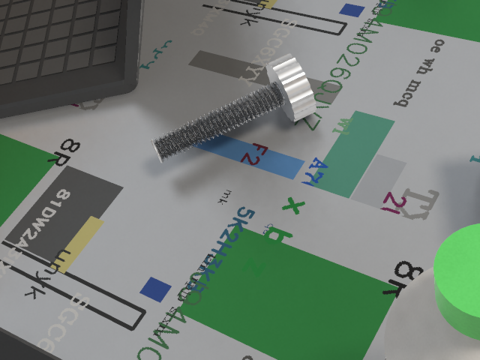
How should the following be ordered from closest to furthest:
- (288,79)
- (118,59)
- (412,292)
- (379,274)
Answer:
(412,292) → (379,274) → (288,79) → (118,59)

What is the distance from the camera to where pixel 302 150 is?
431 mm

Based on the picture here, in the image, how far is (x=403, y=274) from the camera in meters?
0.365

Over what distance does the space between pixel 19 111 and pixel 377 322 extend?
11.41 inches

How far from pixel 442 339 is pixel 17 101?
0.372 m

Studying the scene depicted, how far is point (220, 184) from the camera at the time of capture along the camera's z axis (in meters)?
0.430

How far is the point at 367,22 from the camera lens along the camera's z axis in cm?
48.7

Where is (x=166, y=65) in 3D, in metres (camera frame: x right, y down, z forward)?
(-0.050, -0.079, 0.507)

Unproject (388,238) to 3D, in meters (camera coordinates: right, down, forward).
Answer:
(0.077, 0.030, 0.381)

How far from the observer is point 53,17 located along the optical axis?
55.1 centimetres

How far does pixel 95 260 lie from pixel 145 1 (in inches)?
9.12

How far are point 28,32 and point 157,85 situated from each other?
122mm

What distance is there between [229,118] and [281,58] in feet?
0.151

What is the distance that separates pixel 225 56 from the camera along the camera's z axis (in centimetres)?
49.8

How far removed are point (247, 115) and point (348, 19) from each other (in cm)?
11.4

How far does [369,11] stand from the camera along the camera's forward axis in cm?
49.3

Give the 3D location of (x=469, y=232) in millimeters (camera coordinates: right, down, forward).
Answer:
(64, 15, 206)

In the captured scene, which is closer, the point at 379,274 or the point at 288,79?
the point at 379,274

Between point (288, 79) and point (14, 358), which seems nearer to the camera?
point (14, 358)

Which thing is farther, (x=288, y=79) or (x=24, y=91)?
(x=24, y=91)

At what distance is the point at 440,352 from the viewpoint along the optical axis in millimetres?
212

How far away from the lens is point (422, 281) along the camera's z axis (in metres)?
0.236

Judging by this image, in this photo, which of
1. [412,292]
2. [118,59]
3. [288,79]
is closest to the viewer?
[412,292]
